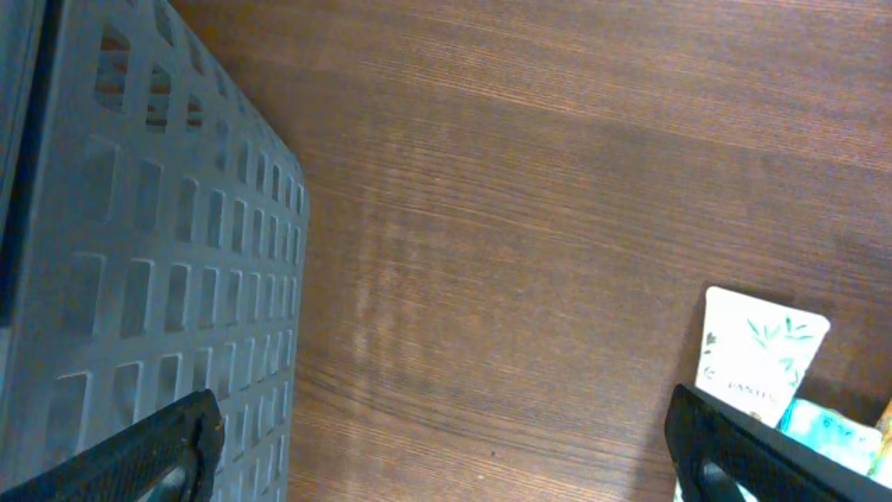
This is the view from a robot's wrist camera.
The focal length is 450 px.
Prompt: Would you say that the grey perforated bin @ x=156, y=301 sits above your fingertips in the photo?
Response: yep

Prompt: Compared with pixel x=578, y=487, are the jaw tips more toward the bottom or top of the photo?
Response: top

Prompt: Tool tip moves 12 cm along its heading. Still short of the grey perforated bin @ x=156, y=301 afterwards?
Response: nope

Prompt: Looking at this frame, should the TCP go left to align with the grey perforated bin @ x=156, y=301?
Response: yep

